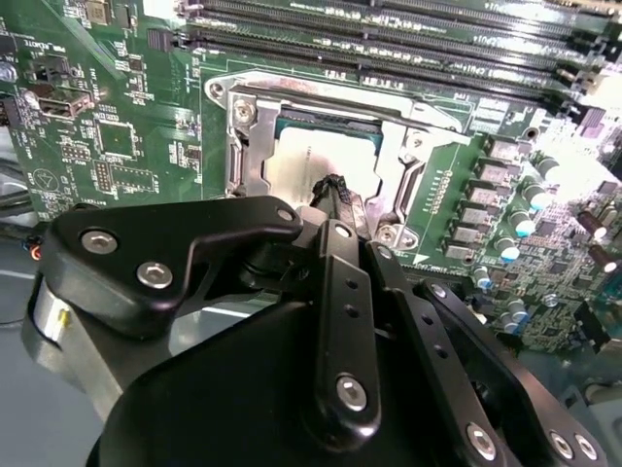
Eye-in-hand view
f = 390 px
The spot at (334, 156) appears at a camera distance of 15.9 centimetres.
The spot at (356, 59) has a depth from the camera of 14.1 centimetres.
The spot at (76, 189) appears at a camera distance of 19.0 centimetres.
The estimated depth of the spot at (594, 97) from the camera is 12.9 centimetres.
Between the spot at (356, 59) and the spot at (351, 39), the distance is 0.7 centimetres.
